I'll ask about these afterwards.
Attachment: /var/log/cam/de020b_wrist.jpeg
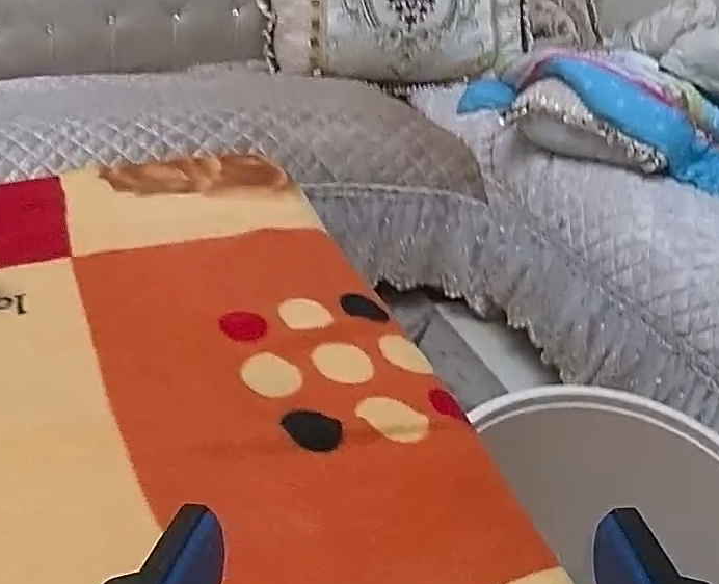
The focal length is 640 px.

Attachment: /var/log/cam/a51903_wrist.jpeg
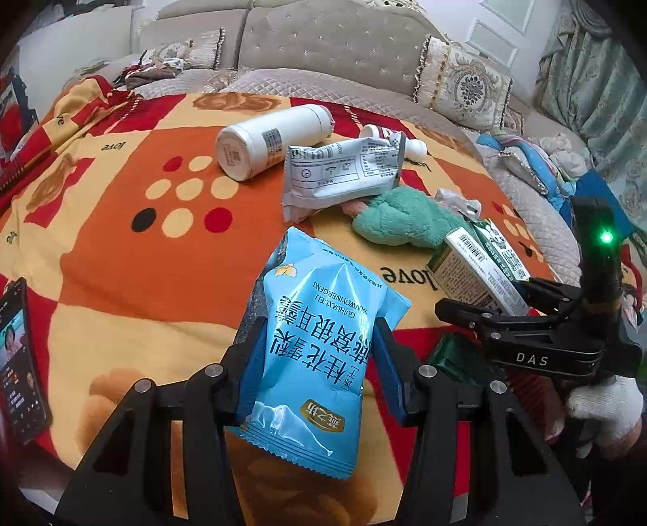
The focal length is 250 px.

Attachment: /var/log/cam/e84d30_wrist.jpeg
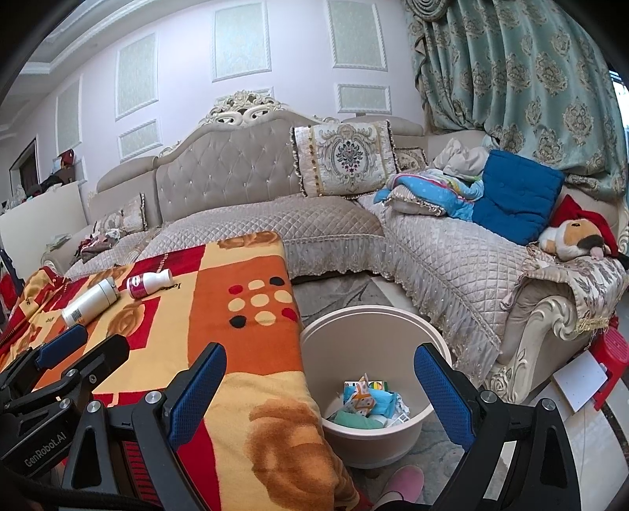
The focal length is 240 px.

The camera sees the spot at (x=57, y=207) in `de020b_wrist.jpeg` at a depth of 50 centimeters.
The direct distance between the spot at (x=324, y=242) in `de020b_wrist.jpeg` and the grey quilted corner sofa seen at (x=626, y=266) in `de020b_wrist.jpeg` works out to 61 centimeters.
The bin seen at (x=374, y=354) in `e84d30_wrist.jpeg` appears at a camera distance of 51 centimeters.
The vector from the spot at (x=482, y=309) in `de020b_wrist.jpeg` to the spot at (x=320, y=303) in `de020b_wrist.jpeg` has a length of 95 centimeters.
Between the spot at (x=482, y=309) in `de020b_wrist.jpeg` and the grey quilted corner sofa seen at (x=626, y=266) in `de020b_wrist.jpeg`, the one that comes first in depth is the grey quilted corner sofa seen at (x=626, y=266) in `de020b_wrist.jpeg`.
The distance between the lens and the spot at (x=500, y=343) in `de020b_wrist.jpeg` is 126 centimeters.
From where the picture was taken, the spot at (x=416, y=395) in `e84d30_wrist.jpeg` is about 46 centimeters away.
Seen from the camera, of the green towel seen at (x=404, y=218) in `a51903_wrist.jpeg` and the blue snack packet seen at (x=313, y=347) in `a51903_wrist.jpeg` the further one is the green towel.
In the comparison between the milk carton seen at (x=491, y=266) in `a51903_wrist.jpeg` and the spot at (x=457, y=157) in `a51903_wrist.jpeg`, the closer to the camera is the milk carton seen at (x=491, y=266) in `a51903_wrist.jpeg`.
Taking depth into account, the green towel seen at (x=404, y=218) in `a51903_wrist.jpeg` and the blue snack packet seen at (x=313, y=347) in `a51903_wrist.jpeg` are 15 centimeters apart.
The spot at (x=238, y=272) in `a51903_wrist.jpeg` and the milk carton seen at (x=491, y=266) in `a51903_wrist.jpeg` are 21 centimeters apart.
